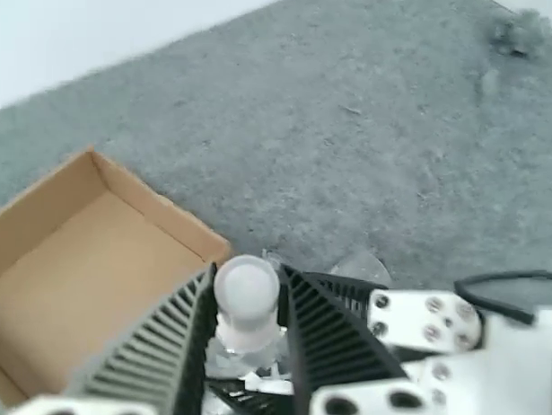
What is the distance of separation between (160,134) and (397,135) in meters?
0.27

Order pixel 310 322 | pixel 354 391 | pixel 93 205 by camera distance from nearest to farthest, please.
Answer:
pixel 354 391
pixel 310 322
pixel 93 205

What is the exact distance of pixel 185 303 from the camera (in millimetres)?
106

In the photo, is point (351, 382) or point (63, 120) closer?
point (351, 382)

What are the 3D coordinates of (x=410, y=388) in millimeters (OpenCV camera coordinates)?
(25, 34, 76)

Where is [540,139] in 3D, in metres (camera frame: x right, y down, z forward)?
(0.296, -0.076, 0.457)

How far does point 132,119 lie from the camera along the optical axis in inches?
18.27

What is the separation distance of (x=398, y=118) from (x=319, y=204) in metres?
0.16

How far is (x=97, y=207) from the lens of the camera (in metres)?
0.40

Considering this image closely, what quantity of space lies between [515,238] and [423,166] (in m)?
0.12

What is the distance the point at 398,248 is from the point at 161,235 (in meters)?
0.23

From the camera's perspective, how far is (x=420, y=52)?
532mm

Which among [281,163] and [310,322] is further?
[281,163]

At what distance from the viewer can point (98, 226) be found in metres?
0.39

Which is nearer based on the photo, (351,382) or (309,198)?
(351,382)

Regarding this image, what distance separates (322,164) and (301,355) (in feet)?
1.18

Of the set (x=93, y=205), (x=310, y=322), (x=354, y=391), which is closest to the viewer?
(x=354, y=391)

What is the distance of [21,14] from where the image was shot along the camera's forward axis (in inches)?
16.88

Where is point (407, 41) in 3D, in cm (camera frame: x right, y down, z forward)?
(17.5, -22.0, 54.3)

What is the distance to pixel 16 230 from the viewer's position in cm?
34.6

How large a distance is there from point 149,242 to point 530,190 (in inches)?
15.39

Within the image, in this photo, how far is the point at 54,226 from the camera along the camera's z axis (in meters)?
0.38

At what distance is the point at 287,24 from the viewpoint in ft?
1.83
